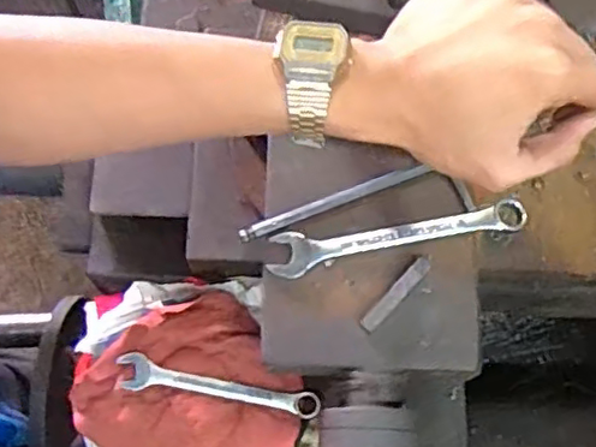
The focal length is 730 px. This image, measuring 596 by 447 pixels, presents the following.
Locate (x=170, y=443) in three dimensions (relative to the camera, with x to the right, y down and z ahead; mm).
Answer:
(-99, 170, 561)

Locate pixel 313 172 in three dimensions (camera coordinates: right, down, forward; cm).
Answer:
(1.0, -3.4, 48.8)

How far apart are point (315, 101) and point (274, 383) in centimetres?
28.9

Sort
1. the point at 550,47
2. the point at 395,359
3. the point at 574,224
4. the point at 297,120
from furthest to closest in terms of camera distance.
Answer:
the point at 574,224 > the point at 395,359 > the point at 297,120 > the point at 550,47

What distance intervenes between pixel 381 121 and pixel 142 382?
31.5cm

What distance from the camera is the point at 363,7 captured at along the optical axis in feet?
1.46

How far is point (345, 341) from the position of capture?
1.488ft

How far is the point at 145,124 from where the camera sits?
14.04 inches

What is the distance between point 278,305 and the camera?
0.47 metres

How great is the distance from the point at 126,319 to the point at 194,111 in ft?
0.93

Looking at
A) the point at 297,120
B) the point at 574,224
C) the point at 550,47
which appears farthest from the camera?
the point at 574,224

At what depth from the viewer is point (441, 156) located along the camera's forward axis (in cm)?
35.4

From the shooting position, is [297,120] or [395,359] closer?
[297,120]

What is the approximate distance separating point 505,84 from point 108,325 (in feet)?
1.27

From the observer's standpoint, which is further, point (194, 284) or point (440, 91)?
point (194, 284)

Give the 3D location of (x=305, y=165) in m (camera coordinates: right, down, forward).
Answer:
(0.005, -0.039, 0.486)

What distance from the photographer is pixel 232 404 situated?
56.6cm

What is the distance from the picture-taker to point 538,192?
22.86 inches

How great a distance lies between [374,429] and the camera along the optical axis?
0.43 metres

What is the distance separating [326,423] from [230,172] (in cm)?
21.2

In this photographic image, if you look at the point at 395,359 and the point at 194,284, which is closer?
the point at 395,359

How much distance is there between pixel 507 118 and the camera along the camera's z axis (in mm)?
331

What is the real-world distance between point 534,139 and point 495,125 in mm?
34
